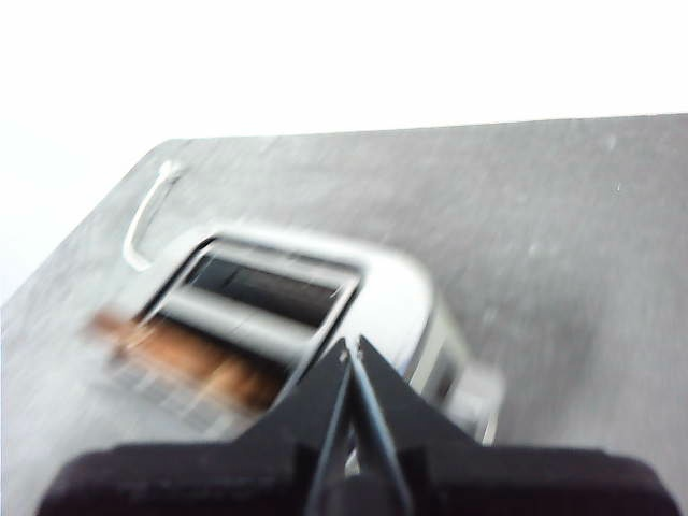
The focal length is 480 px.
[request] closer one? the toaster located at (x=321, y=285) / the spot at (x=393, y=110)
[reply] toaster located at (x=321, y=285)
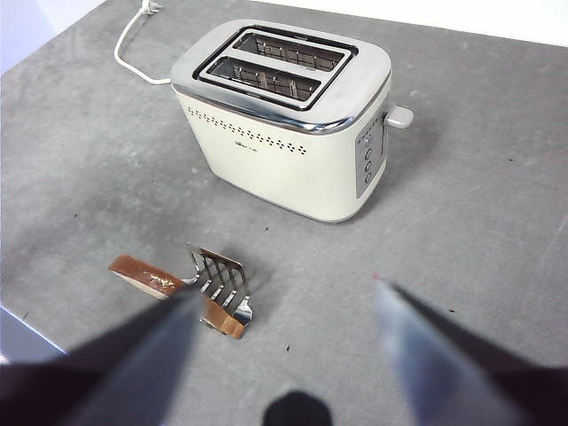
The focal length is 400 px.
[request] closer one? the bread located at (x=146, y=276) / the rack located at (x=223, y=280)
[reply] bread
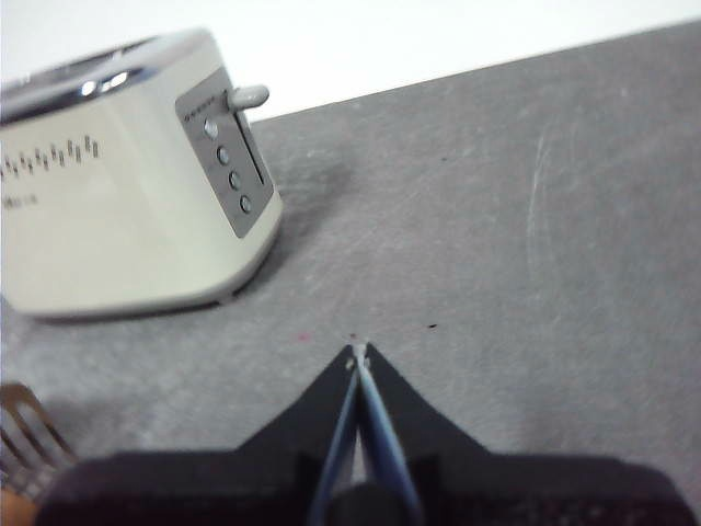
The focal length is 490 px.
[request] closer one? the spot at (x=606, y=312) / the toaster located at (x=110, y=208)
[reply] spot at (x=606, y=312)
